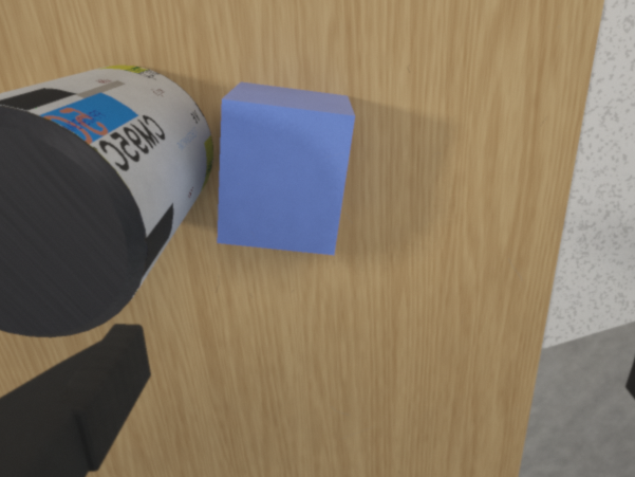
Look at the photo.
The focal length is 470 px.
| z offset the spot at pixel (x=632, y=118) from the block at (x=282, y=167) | 4 centimetres |
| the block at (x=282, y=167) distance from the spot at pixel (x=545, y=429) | 174 centimetres |
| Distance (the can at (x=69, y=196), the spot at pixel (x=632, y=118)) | 25 centimetres |
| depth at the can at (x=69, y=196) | 13 centimetres |
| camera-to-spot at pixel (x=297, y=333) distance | 29 centimetres |
